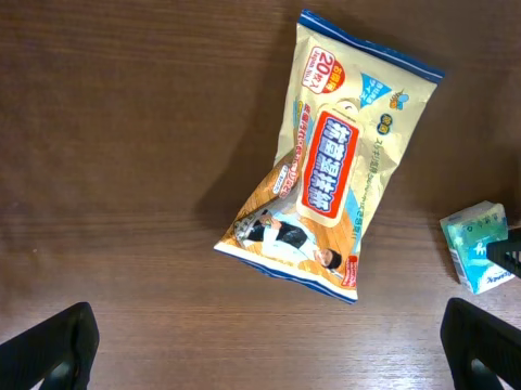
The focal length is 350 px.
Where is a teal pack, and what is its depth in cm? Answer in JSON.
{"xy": [474, 226], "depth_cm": 32.4}
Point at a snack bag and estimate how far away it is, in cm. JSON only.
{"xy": [361, 88], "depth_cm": 30.4}
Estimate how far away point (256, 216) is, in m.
0.289
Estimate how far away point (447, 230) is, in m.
0.332
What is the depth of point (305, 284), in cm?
31.2
